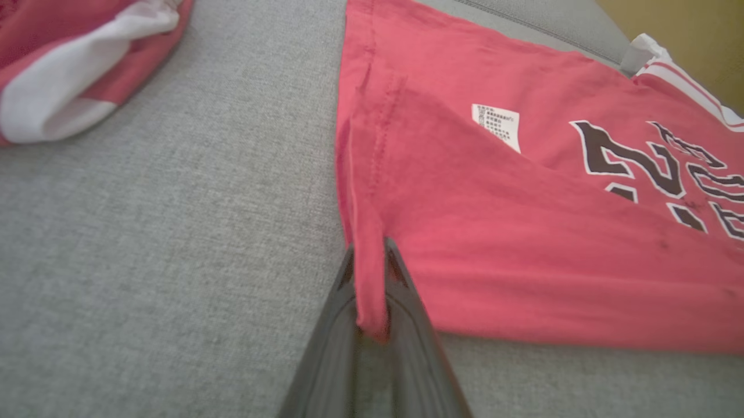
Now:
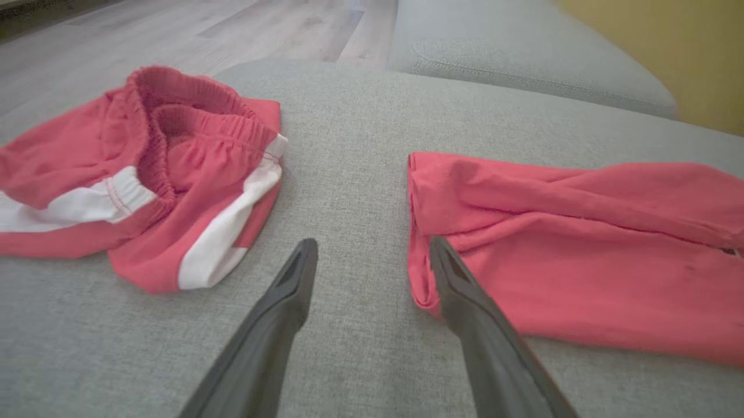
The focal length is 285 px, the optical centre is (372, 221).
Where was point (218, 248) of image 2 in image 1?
[59, 84]
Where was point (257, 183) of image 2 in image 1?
[134, 17]
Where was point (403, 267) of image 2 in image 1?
[324, 150]
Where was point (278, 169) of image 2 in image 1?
[173, 15]
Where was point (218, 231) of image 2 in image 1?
[61, 62]
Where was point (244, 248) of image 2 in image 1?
[110, 103]
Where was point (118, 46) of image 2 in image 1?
out of view
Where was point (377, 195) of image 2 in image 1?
[307, 72]
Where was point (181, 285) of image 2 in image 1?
[6, 132]
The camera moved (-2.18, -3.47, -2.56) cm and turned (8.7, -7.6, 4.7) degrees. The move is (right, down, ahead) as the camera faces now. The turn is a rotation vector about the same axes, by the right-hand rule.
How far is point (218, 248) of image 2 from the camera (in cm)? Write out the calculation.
In image 1: (59, 84)
Lens distortion: too large to triangulate
Estimated depth ~ 13.1 cm
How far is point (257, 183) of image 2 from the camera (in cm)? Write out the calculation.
In image 1: (134, 17)
Lens distortion: too large to triangulate
Estimated depth ~ 15.3 cm
